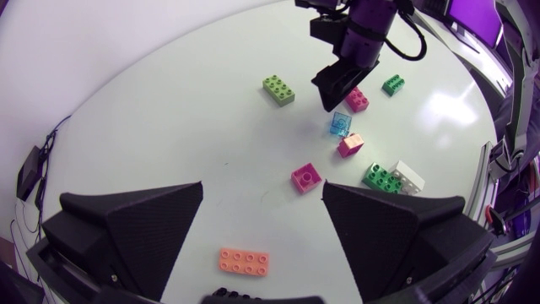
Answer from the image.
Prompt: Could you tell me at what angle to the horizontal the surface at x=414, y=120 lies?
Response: 0 deg

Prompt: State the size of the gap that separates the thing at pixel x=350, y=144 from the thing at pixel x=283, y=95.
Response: 11.6 centimetres

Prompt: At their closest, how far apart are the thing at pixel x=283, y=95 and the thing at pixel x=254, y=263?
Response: 23.8 centimetres

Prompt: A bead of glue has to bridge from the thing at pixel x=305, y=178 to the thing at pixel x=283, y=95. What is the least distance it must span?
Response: 12.2 centimetres

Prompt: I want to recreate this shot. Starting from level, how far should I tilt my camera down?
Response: 64 deg

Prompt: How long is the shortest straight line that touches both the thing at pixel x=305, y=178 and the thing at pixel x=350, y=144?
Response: 5.5 centimetres

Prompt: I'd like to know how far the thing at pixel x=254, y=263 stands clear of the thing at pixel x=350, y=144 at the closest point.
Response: 17.9 centimetres

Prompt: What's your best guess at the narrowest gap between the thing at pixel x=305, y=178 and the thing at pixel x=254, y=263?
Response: 9.3 centimetres

